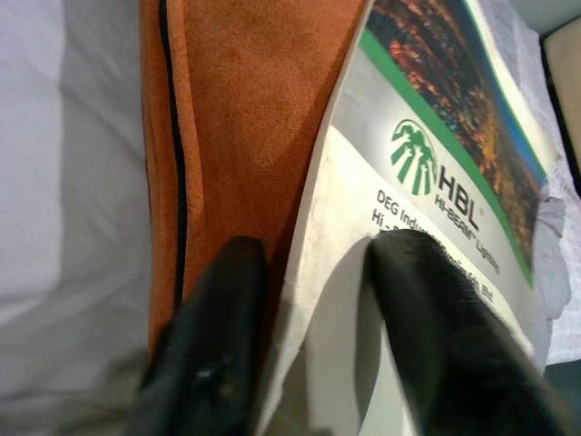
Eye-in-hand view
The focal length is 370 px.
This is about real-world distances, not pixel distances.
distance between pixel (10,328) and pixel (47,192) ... 4.3 cm
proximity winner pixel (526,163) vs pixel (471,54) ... Pixel (471,54)
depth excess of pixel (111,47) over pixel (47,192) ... 2.1 cm
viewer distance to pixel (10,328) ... 10.7 cm
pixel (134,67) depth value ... 14.3 cm
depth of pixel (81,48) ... 13.3 cm
